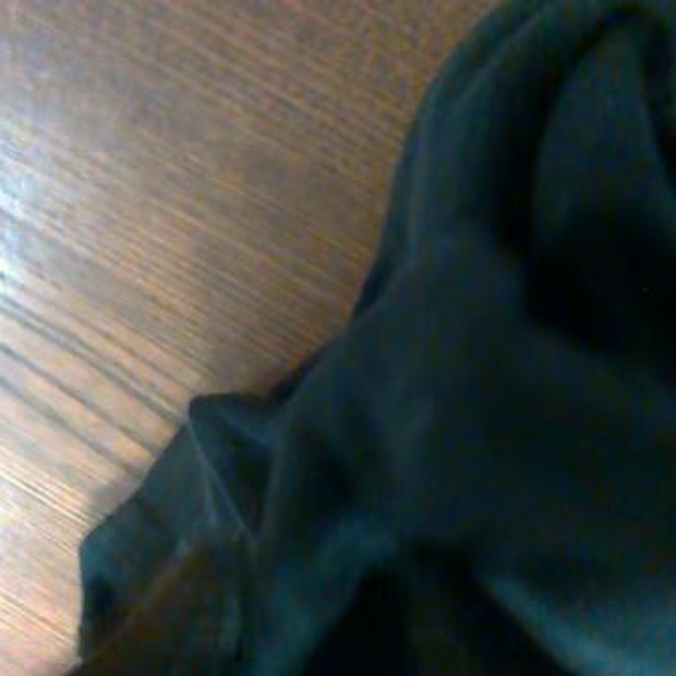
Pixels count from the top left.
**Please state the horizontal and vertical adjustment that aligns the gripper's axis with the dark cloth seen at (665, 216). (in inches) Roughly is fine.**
right by 2 in / up by 2 in

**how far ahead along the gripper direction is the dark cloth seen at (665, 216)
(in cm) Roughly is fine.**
2 cm

